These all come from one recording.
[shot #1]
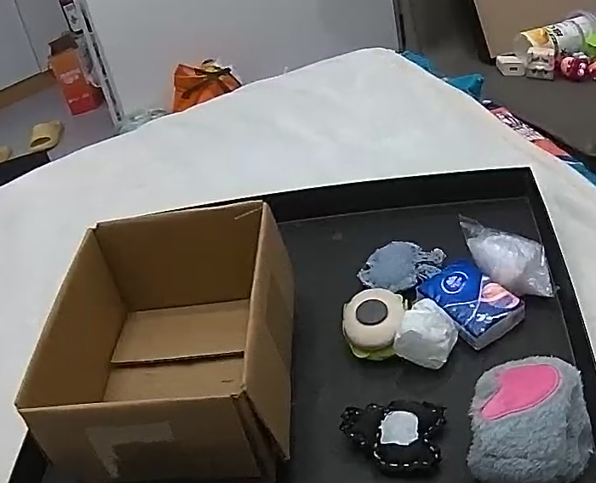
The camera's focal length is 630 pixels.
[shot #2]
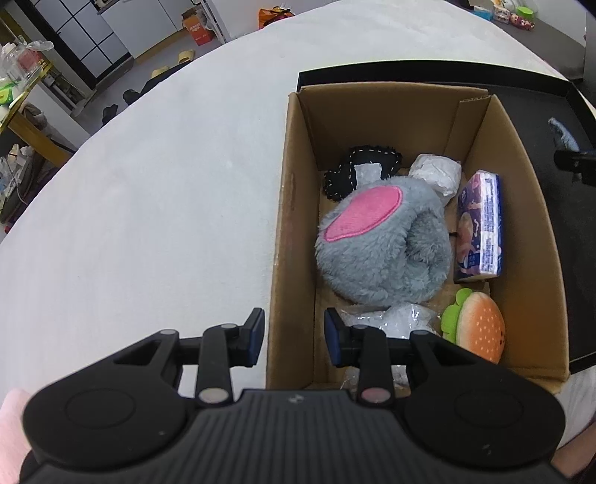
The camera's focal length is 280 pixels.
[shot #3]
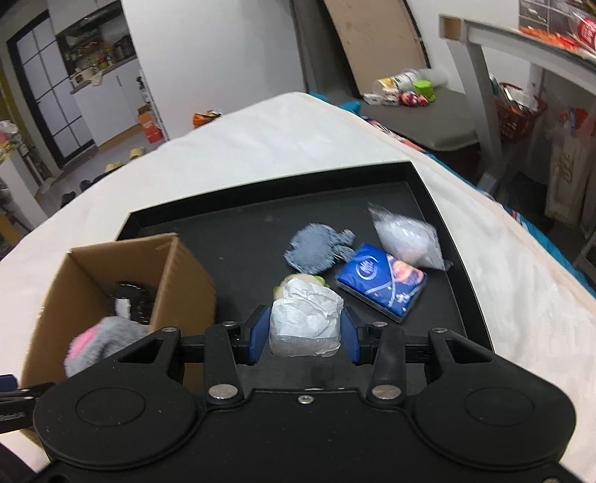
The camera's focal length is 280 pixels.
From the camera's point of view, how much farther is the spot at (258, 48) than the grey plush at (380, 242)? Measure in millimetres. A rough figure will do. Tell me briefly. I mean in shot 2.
Just about 288 millimeters.

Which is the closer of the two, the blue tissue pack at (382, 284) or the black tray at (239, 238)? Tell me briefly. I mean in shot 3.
the blue tissue pack

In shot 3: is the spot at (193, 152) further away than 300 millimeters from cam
Yes

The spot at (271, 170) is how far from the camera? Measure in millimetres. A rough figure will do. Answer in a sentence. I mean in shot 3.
It's roughly 428 millimeters from the lens.

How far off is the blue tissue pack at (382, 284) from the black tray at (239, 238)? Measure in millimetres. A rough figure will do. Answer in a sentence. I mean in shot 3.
The distance is about 178 millimeters.

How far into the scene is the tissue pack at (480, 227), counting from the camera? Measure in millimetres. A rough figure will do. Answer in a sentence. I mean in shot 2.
Its depth is about 145 millimeters.

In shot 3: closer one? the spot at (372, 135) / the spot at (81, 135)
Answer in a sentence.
The closer one is the spot at (372, 135).

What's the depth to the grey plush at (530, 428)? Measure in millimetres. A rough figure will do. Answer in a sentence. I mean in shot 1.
The depth is 320 millimeters.

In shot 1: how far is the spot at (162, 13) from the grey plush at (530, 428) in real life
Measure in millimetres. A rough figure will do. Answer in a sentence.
It comes to 1669 millimeters.

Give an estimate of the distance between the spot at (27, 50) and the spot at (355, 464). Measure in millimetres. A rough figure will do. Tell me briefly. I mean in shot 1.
Roughly 2831 millimeters in a straight line.

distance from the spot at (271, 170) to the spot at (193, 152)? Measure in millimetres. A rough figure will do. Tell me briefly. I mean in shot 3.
~227 millimeters

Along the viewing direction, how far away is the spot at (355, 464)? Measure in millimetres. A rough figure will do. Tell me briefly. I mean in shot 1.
395 millimeters, roughly.

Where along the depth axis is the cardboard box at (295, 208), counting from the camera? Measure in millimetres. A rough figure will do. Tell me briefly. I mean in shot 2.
Estimated at 151 millimeters.

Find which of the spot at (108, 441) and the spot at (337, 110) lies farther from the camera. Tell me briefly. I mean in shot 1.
the spot at (337, 110)

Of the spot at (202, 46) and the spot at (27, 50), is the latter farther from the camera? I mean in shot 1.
Yes

